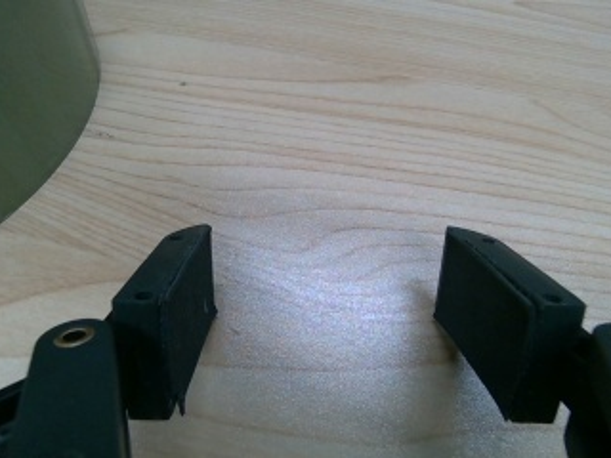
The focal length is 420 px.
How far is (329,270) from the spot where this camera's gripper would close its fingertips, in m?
0.005

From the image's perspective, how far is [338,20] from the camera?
172mm

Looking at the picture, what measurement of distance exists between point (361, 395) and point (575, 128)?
0.387 ft

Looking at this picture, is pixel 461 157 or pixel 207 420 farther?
pixel 461 157

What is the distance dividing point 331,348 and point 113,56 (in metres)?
0.136

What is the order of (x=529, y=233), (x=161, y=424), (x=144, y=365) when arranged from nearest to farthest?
(x=144, y=365)
(x=161, y=424)
(x=529, y=233)

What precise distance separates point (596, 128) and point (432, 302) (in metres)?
0.092

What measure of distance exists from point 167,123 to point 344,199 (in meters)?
0.066

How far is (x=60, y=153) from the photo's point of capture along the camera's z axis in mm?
128

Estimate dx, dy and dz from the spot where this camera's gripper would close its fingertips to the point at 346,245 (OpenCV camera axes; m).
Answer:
(0.007, -0.002, 0.006)

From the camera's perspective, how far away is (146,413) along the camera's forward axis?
67 millimetres

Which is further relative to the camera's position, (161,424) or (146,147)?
(146,147)

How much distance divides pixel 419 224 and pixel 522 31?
108 millimetres

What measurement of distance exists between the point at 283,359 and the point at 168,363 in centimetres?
4.1

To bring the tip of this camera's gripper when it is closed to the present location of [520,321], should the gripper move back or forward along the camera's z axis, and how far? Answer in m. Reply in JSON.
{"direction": "back", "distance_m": 0.046}

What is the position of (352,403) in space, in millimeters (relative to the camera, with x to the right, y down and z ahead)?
(11, 41, 97)

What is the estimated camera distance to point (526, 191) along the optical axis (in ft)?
0.428

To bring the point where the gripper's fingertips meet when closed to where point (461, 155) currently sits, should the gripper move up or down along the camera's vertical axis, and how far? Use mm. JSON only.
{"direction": "up", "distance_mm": 30}

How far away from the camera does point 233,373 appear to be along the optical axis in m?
0.100

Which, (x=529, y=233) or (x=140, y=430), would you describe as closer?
(x=140, y=430)

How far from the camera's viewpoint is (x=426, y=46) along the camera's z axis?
0.164 meters

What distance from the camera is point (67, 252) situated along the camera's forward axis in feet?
0.376

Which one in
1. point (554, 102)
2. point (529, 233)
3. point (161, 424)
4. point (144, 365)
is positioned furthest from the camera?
point (554, 102)

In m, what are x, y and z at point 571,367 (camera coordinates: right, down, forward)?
(0.041, 0.021, 0.065)

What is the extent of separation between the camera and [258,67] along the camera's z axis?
0.156 meters

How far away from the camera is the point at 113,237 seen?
11.7cm

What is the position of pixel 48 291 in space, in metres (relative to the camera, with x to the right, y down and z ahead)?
(-0.069, 0.017, 0.109)
